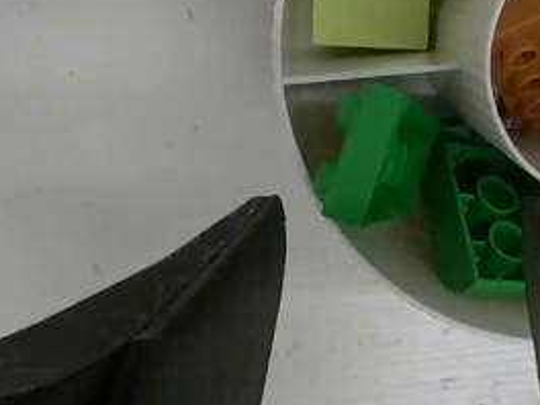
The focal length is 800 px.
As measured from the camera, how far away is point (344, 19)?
0.693ft

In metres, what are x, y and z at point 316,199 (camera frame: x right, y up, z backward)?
(0.011, 0.001, -0.189)

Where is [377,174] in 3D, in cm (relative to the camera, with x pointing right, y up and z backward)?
(2.4, 0.6, -17.5)

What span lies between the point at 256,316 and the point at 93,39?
6.52 inches

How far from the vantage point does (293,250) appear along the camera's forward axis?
0.958ft

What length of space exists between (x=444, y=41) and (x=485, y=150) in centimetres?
5.0

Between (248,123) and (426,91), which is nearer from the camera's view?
(426,91)

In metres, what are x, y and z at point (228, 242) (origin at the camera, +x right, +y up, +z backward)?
(-0.006, -0.006, -0.123)

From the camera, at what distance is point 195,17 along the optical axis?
27.3cm

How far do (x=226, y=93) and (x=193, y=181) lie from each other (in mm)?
33

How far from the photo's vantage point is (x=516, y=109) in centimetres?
20.9

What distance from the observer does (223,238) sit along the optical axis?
0.126 m

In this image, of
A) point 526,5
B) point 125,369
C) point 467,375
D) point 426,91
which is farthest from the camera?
point 467,375

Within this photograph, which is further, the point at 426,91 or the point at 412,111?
the point at 426,91

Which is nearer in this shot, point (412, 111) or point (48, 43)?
point (412, 111)

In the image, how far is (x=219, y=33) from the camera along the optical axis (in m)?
0.274

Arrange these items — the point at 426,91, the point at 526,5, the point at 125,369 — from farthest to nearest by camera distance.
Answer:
the point at 426,91, the point at 526,5, the point at 125,369

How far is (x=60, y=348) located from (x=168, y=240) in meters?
0.206

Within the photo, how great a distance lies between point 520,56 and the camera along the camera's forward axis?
188mm

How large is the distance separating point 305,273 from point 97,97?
0.094 metres

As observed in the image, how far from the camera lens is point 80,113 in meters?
0.283

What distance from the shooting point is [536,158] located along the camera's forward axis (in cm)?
18.7

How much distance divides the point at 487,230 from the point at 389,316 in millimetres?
83
